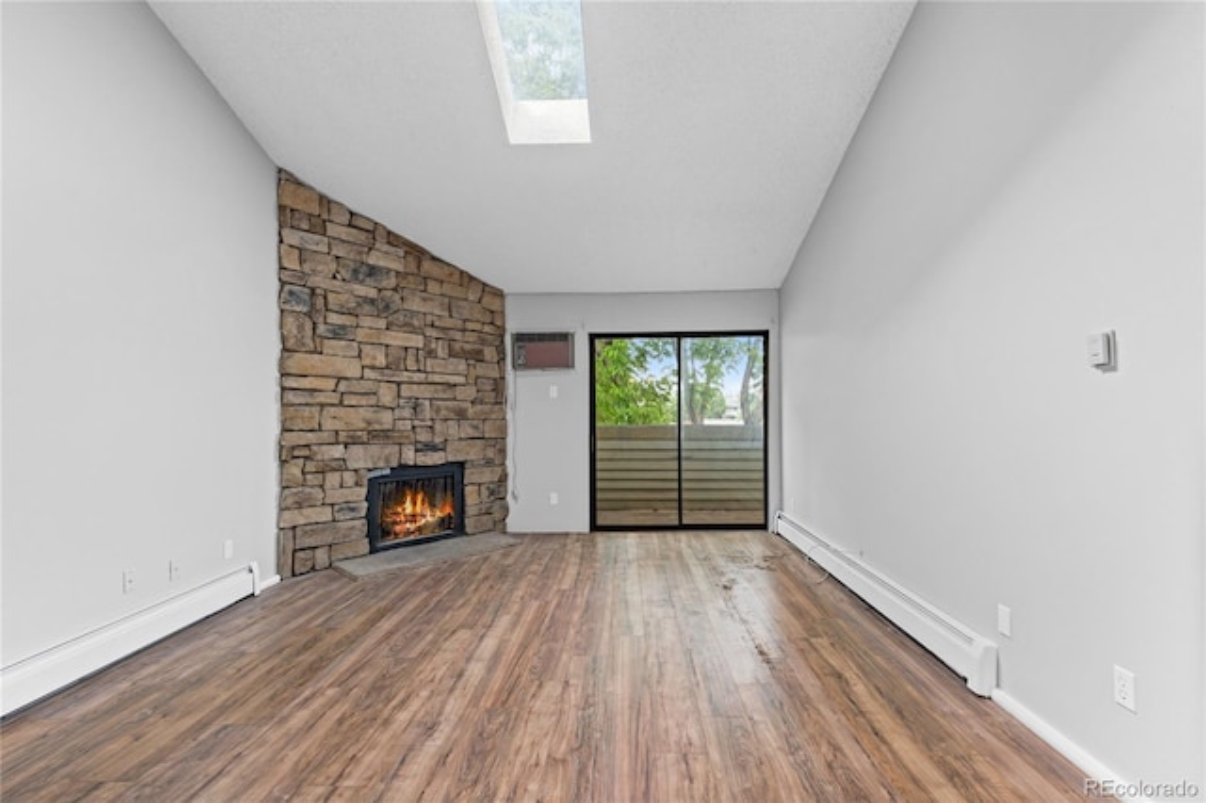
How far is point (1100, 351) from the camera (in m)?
1.832
